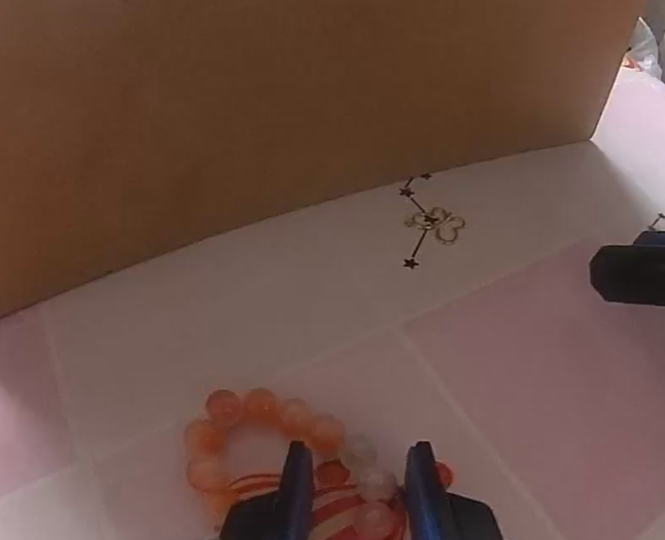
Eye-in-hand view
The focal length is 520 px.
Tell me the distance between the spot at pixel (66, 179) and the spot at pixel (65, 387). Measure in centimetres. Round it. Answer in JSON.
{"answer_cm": 6}
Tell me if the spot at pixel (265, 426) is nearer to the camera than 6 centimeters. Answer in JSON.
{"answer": false}
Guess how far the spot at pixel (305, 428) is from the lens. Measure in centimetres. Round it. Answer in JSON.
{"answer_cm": 13}
